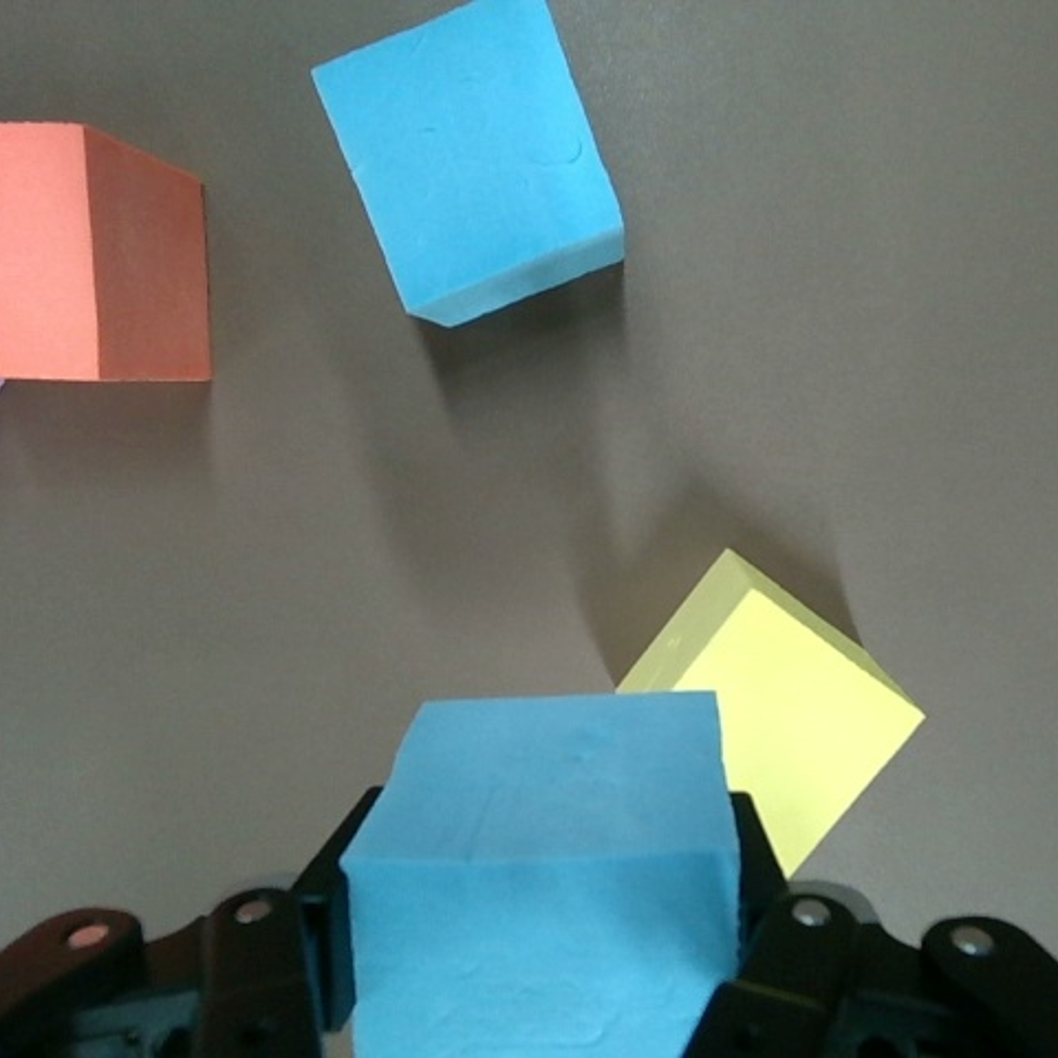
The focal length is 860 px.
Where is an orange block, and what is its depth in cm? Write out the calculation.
Position in the image: (42, 252)
Edge pixels: (55, 124), (55, 380)
Size in the image = 380 − 124 = 256 px
True size ≈ 6.1 cm
Depth = focal length × true size ÷ size in the image = 860 × 6.1 ÷ 256 = 20.5 cm
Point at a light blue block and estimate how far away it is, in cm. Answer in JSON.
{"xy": [549, 847], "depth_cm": 12.3}
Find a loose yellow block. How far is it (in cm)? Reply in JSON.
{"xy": [781, 715], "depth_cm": 23.1}
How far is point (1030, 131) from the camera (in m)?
0.260
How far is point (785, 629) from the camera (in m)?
0.227
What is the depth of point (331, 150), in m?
0.263
